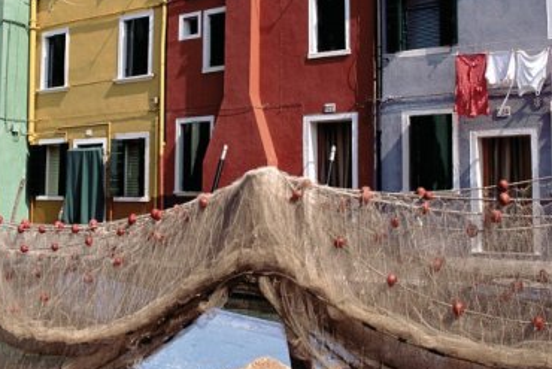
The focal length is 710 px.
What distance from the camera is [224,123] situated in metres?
18.1

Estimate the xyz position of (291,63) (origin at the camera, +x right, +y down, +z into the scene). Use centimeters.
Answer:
(37, -300, 1734)

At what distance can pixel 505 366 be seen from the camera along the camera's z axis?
11.9 feet

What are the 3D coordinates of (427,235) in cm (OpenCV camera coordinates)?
(83, 27, 399)

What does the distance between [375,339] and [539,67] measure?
11.1 metres

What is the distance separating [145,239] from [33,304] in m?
1.29

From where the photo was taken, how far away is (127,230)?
16.5 feet

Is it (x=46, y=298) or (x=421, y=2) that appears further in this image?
(x=421, y=2)

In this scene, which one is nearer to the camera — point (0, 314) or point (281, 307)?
point (281, 307)

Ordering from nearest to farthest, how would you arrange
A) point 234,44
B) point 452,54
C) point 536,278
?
1. point 536,278
2. point 452,54
3. point 234,44

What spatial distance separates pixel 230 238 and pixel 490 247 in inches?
58.7

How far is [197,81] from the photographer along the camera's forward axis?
63.1ft

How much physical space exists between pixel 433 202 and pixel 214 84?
49.8ft

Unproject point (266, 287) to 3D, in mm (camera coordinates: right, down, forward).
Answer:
(-62, 601, 4268)

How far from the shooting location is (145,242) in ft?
15.9

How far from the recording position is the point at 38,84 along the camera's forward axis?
23092 mm

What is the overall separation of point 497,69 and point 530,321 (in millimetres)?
11396

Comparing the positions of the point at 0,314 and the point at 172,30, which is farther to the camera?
the point at 172,30

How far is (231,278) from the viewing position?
14.1 feet

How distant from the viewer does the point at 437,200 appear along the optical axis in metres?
4.20

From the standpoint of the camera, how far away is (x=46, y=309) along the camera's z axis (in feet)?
17.7

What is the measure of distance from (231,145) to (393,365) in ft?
46.6

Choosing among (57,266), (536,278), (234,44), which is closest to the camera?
(536,278)
